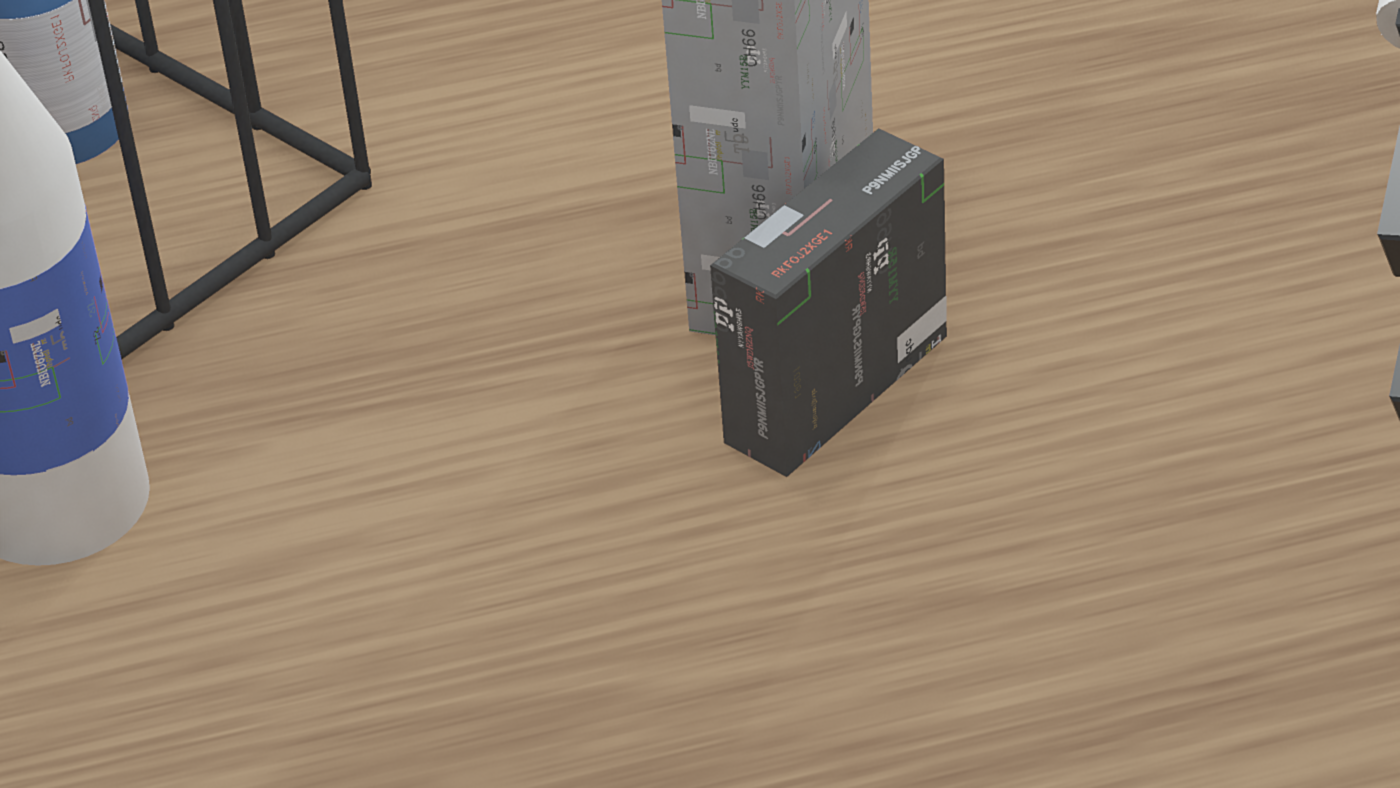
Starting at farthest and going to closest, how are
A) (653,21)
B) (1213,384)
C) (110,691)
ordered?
1. (653,21)
2. (1213,384)
3. (110,691)

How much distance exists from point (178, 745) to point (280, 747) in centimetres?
3.1

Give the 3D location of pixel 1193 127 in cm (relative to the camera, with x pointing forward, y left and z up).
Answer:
(123.3, -17.5, 9.4)

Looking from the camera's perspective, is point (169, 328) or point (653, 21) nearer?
point (169, 328)

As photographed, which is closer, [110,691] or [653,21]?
[110,691]

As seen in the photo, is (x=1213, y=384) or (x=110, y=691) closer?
(x=110, y=691)

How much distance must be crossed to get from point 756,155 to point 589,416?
0.105 m

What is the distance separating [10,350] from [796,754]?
0.867ft

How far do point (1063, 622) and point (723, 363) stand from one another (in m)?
0.136

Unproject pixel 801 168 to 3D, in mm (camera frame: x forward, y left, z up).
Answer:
(1105, -32, 72)

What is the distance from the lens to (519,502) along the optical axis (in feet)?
3.655

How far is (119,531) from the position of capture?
3.646 ft

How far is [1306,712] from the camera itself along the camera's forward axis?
1029mm

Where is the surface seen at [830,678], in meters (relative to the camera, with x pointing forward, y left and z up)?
(1.050, -0.039, -0.086)

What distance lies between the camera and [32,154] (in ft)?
3.334

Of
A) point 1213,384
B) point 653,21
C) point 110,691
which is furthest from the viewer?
point 653,21

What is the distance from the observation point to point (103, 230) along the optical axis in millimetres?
1227

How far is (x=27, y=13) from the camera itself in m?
1.208

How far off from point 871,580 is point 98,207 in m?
0.333

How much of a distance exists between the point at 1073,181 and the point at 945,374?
4.26 inches

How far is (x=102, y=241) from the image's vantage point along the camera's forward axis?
122.3cm

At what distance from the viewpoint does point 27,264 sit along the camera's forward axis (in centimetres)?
102.7

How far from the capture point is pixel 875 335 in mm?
1120
